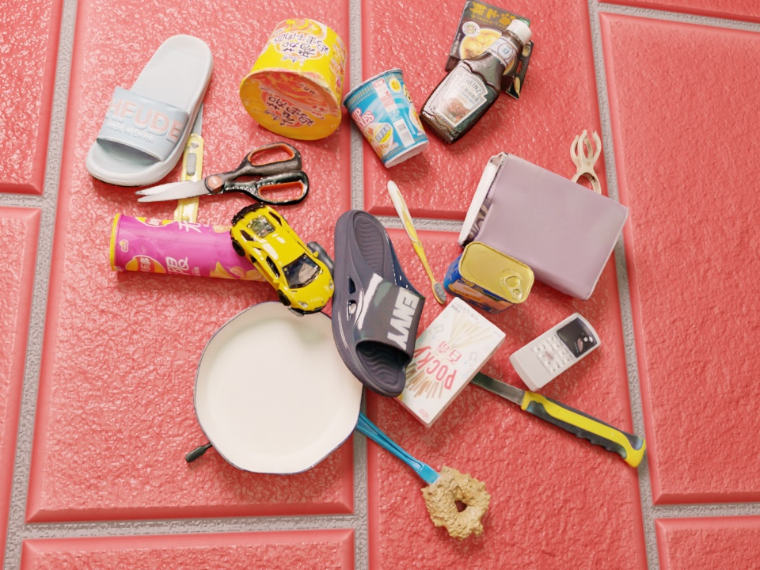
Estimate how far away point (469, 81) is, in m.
1.026
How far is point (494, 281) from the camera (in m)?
0.957
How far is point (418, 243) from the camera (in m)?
1.005
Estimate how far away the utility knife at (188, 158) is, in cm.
97.6
